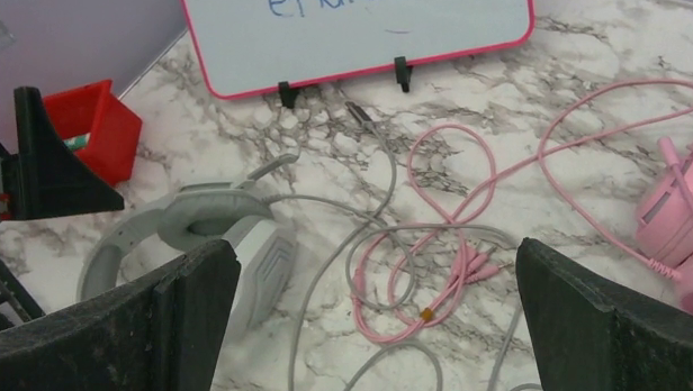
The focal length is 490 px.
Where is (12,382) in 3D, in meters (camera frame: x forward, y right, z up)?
(0.067, -0.043, -0.024)

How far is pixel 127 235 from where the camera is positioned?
0.526m

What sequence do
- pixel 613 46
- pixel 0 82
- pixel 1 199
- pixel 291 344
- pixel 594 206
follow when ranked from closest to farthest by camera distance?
pixel 1 199 < pixel 594 206 < pixel 291 344 < pixel 613 46 < pixel 0 82

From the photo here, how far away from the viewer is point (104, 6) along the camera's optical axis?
74.8 cm

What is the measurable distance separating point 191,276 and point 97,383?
3.8 centimetres

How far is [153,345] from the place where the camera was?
0.104m

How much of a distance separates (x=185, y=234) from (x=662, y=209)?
17.45 inches

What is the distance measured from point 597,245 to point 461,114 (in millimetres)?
209

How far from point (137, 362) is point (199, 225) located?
0.435 m

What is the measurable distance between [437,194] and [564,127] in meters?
0.154

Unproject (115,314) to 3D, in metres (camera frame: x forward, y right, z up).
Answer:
(0.092, -0.042, -0.021)

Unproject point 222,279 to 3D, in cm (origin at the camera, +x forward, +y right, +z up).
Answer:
(14.2, -3.5, -2.4)

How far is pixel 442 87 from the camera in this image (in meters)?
0.579

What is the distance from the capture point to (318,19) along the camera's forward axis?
58.8 centimetres

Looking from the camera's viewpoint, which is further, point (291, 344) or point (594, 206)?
point (291, 344)

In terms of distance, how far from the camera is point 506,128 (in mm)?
523

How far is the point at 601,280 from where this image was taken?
0.331 feet

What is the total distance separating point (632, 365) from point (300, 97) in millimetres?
603

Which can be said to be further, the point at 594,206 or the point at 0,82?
the point at 0,82

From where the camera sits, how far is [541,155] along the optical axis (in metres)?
0.493

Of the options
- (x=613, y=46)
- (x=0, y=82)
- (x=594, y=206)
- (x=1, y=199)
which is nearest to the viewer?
(x=1, y=199)

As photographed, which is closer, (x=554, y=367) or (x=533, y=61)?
(x=554, y=367)

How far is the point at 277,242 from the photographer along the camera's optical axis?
1.576 feet
